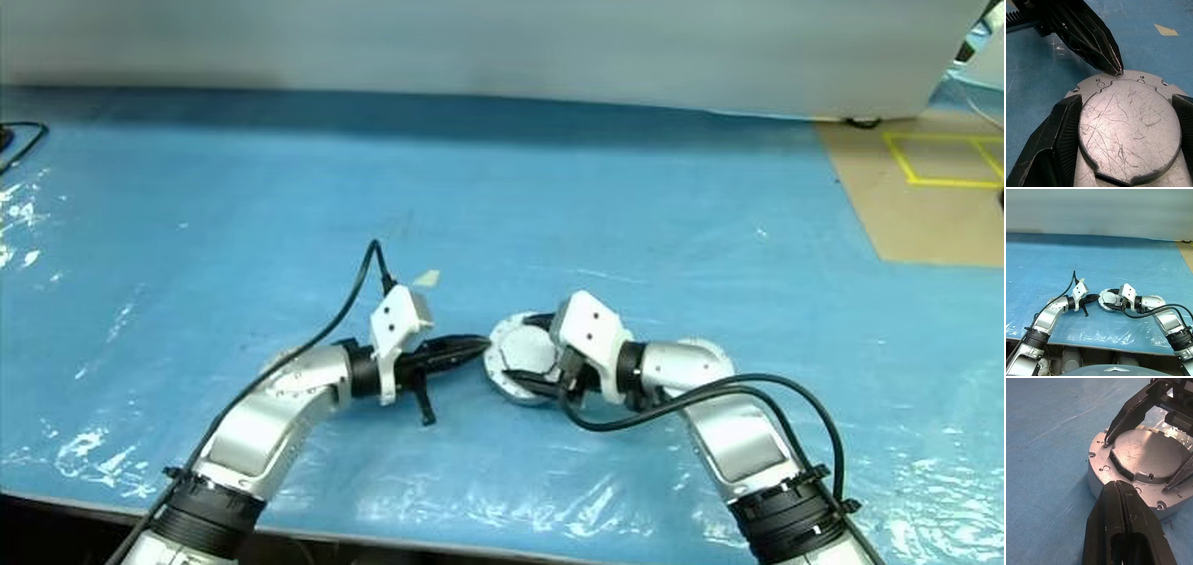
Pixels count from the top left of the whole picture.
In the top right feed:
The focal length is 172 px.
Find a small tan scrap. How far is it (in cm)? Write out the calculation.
Position in the image: (1165, 30)
Edge pixels: (1156, 28), (1177, 35)
Span in the image = √((1177 - 1156)² + (35 - 28)²) = 22 px
Real span ≈ 3.0 cm
Distance = focal length · real span / span in the image = 172 · 3.0 / 22 = 23.5 cm
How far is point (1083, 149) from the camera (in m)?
0.078
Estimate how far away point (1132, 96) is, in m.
0.099
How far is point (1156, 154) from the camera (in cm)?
7.6
